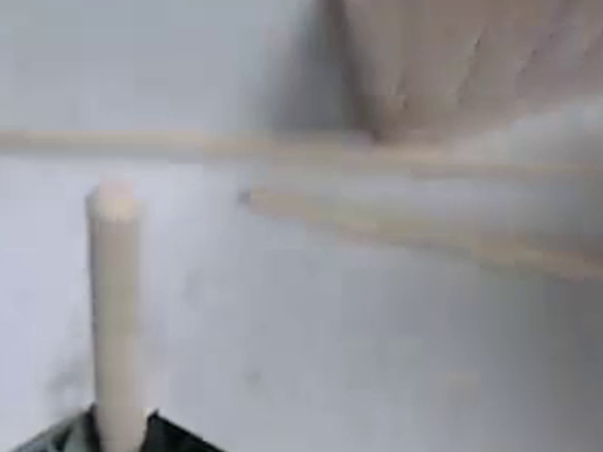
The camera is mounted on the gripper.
Could you estimate how far the spot at [76, 165] is from the camera?
1) 54.0 cm
2) 31.2 cm
=> 2
At what distance from the camera does the spot at [483, 323] appear?
1) 16.3 cm
2) 9.0 cm
3) 53.2 cm
4) 29.4 cm
=> 4
Is it the spot at [478, 87] or the spot at [184, 349] that's farther from the camera?
1) the spot at [184, 349]
2) the spot at [478, 87]
=> 1
Tell me the distance from the camera to the spot at [374, 368].
1) 29.6 cm
2) 16.9 cm
=> 1
Is the spot at [353, 46] nearer than 17 cm to the camera or not?
1) No
2) Yes
=> 1
